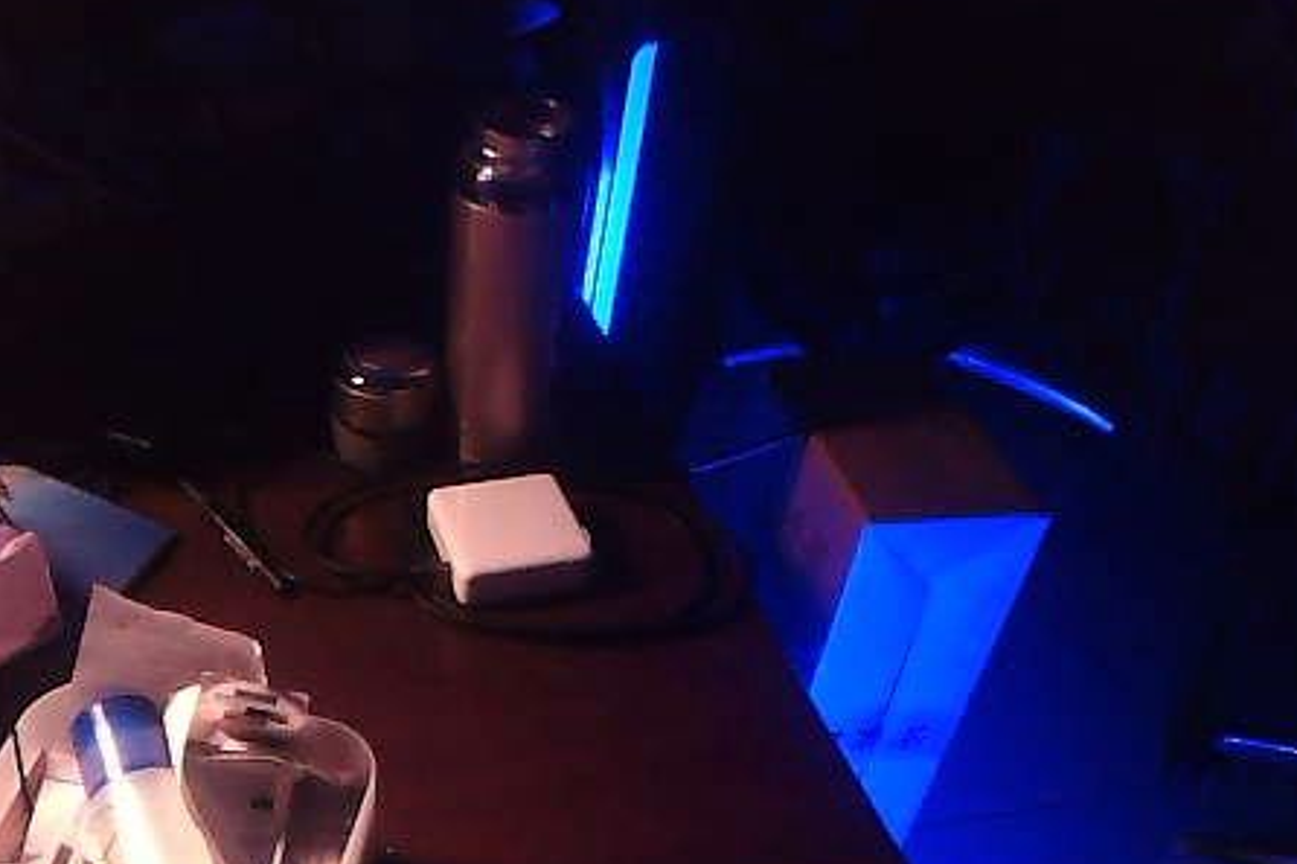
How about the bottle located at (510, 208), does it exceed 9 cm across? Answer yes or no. No.
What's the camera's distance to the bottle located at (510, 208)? 70.9 cm.
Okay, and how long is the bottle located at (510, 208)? 21.1 cm.
